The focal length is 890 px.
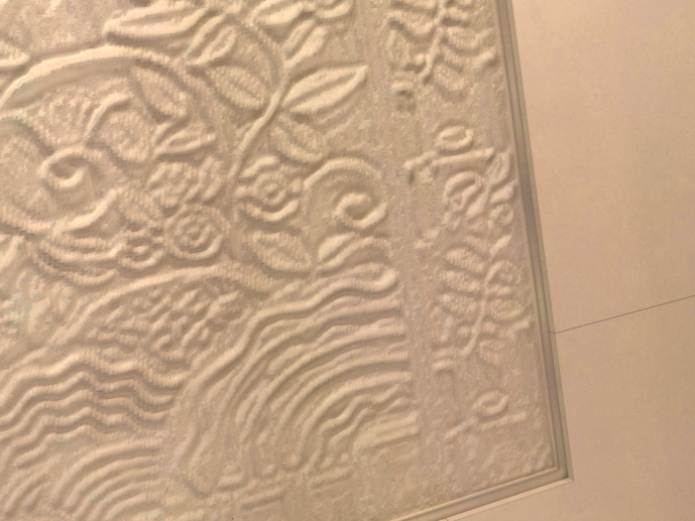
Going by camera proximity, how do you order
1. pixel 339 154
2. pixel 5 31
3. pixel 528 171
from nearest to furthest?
pixel 5 31 < pixel 339 154 < pixel 528 171

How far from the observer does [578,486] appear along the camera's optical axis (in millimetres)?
1418

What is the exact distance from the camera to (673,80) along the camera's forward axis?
1388mm

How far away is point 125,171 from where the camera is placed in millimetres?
1161

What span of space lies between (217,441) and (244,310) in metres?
0.18

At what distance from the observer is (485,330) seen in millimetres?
1359

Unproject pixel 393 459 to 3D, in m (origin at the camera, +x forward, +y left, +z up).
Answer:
(1.33, -0.07, -0.29)

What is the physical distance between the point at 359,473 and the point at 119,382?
374 mm

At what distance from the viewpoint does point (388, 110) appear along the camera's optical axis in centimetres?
127

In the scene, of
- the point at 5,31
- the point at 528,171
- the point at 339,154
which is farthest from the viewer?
the point at 528,171

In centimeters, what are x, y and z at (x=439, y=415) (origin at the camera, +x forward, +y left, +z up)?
(135, -14, -23)

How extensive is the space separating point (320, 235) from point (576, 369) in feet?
1.52

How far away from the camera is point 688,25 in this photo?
4.54 ft

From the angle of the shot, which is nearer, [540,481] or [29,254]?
[29,254]

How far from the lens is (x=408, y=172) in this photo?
128cm

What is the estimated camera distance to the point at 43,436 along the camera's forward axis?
3.84 feet

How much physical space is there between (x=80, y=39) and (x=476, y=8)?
561 mm

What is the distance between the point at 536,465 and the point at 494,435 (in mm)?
91

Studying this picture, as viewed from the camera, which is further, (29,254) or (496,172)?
(496,172)

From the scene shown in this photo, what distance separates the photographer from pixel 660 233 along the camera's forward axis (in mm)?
1414

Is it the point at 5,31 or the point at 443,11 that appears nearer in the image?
the point at 5,31

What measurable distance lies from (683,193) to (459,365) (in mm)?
458

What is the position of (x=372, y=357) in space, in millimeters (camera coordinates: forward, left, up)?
(1306, -37, -140)
